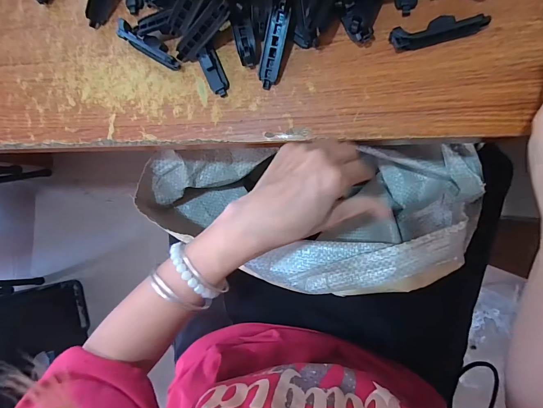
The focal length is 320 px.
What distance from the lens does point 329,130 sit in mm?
293

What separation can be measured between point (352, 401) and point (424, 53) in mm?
296

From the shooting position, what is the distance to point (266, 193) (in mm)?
249

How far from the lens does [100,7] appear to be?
12.62 inches

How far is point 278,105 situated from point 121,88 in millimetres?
164

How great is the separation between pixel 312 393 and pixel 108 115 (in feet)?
1.054

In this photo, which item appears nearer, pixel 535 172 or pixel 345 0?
pixel 535 172

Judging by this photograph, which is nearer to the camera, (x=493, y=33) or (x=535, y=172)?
(x=535, y=172)

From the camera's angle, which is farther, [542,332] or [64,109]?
[64,109]

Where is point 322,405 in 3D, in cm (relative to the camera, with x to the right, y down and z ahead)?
(3.8, 14.9, 23.6)

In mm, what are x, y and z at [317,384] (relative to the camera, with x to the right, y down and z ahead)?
(37, 146, 258)

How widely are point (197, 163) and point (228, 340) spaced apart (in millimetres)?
225

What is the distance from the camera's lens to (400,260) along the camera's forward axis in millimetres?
321

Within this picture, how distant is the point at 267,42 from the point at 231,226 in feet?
0.554

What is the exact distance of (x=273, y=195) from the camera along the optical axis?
247 millimetres

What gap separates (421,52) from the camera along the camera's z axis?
280 mm

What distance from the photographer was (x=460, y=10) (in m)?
0.275

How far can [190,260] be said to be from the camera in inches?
10.47

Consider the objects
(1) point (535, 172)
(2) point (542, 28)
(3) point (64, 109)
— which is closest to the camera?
(1) point (535, 172)

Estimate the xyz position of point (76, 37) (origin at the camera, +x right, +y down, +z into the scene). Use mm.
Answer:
(-204, -173, 333)

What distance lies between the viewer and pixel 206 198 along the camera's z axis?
0.488m

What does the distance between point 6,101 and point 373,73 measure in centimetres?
38.2

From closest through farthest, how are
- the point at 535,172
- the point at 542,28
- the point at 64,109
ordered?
the point at 535,172 < the point at 542,28 < the point at 64,109
